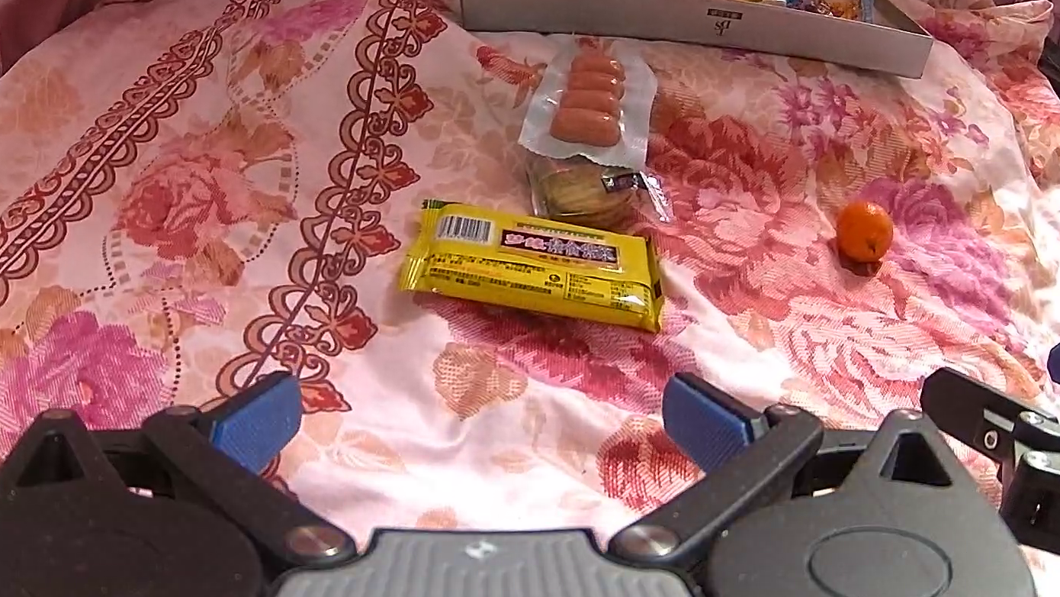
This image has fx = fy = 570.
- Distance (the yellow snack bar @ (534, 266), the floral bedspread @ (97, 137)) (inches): 11.0
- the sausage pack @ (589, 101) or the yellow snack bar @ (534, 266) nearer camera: yellow snack bar
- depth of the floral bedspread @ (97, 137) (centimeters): 29.1
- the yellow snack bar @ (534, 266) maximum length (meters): 0.113
